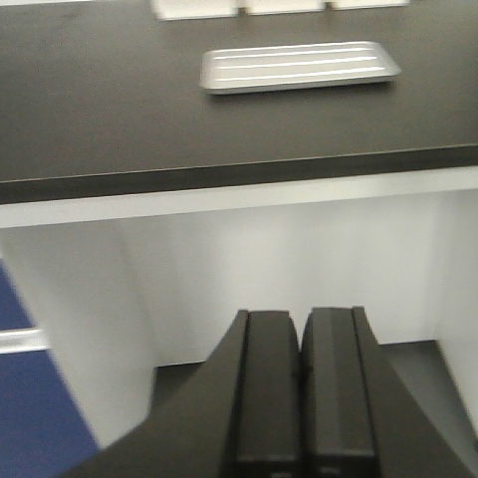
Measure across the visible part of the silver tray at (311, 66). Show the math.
True size ≈ 25.9 cm
Edge pixels: (201, 73), (392, 61)
Size in pixels = √((392 - 201)² + (73 - 61)²) = 191 px
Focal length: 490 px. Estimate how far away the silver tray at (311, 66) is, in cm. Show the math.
Distance from the camera = focal length × true size / size in pixels = 490 × 25.9 / 191 = 66.4 cm
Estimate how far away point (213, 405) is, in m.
0.080
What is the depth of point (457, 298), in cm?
102.1
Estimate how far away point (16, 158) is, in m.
0.484
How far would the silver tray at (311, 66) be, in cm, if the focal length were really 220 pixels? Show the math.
Distance from the camera = focal length × true size / size in pixels = 220 × 25.9 / 191 = 29.8 cm
